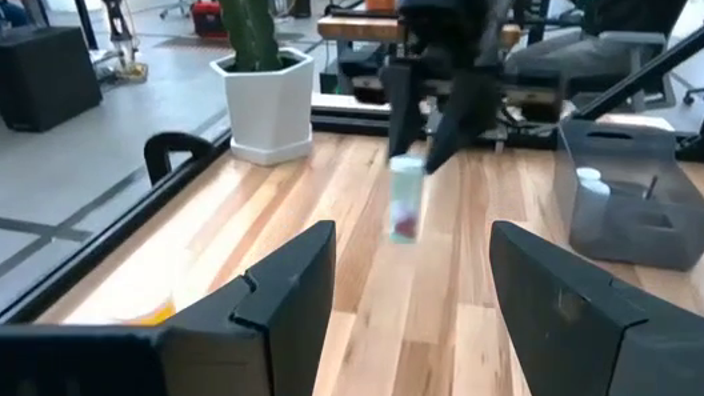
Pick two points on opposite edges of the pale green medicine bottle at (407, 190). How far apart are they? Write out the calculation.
True size ≈ 7.0 cm
Opposite edges: (407, 155), (407, 242)
Apparent size = 242 − 155 = 87 px
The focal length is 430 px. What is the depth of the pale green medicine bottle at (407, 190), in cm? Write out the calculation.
Distance from the camera = focal length × true size ÷ apparent size = 430 × 7.0 ÷ 87 = 34.6 cm
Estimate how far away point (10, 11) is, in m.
3.17
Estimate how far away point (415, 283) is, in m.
0.43
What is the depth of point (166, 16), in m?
5.28
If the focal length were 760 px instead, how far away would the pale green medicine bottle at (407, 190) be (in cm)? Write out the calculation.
Distance from the camera = focal length × true size ÷ apparent size = 760 × 7.0 ÷ 87 = 61.1 cm
